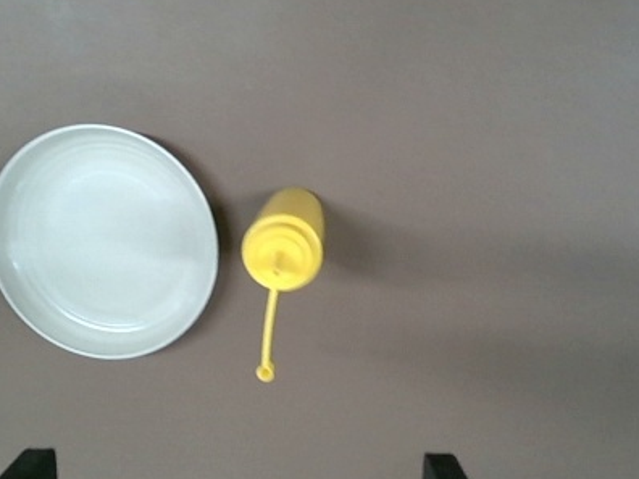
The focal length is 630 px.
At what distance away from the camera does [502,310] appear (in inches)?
20.41

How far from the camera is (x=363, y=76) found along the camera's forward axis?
0.486m

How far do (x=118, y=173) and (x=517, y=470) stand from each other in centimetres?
42.4

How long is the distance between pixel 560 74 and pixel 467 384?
0.259 m

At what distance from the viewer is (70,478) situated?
58.2 cm

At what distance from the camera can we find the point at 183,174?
1.605 feet

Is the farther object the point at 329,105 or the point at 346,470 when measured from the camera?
the point at 346,470

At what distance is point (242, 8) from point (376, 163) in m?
0.160

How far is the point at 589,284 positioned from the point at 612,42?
0.186 m

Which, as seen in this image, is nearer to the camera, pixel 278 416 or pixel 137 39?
pixel 137 39

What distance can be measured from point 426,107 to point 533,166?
0.311ft

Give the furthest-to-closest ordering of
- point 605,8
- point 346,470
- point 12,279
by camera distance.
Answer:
point 346,470 → point 12,279 → point 605,8

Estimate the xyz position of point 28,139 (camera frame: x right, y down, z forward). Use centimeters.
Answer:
(-24.7, -8.5, 51.5)

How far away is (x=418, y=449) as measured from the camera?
0.550 metres

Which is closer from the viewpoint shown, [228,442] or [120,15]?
[120,15]

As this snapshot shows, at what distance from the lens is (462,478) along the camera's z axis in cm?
13.3

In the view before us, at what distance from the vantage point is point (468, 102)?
48.5 centimetres

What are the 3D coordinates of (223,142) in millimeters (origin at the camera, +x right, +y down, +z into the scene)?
(-78, -79, 504)

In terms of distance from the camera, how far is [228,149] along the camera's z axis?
1.657 feet

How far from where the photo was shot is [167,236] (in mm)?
518

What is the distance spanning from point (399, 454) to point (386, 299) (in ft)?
0.469

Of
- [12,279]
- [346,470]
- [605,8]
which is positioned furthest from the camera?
[346,470]

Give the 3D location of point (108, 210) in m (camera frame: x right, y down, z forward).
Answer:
(-0.178, -0.024, 0.517)
